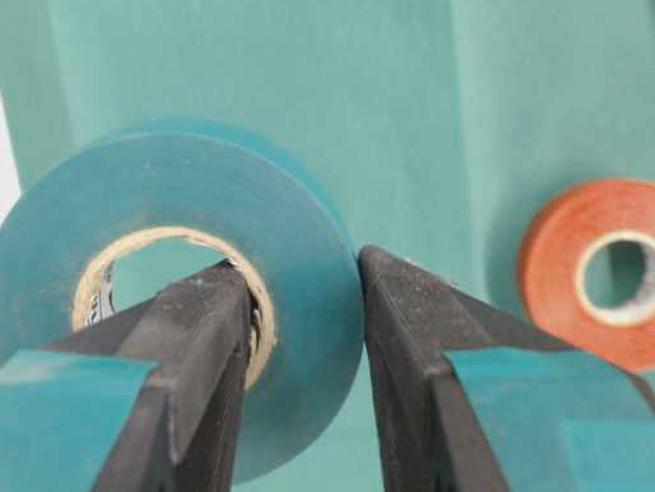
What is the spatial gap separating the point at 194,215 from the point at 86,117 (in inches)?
8.33

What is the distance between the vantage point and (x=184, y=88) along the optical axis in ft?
1.071

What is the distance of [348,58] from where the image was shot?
0.325 metres

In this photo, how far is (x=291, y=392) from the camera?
0.484 ft

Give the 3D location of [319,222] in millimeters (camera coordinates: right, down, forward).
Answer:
(-1, -4, 137)

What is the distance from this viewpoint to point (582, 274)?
32.2cm

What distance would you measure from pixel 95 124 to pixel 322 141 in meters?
0.092

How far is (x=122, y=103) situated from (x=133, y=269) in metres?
0.068

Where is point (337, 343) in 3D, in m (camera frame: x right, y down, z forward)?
(0.002, 0.017, 0.145)

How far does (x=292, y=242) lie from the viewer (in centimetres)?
13.8

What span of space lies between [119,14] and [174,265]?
10.2cm

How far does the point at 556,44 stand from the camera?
1.067 ft

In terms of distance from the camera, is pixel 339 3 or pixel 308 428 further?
pixel 339 3

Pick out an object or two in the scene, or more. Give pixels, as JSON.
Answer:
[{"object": "teal tape roll", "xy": [170, 277]}]

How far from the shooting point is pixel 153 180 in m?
0.133

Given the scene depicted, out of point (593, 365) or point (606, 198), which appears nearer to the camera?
point (593, 365)

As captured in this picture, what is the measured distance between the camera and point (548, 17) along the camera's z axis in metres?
0.324

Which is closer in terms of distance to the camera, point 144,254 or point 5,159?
point 5,159
